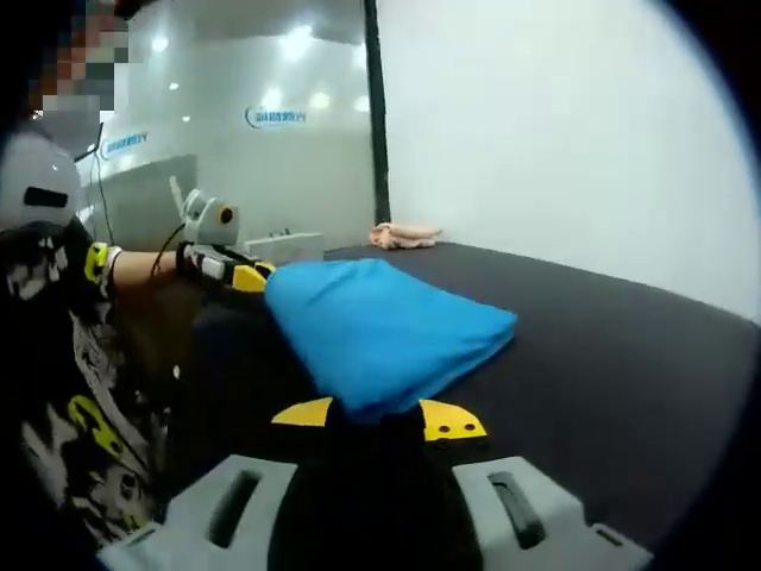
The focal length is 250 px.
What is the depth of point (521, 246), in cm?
56.9
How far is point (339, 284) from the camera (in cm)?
21.4
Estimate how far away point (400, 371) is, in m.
0.14
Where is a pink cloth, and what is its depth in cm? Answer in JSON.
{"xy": [404, 234], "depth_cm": 68.6}
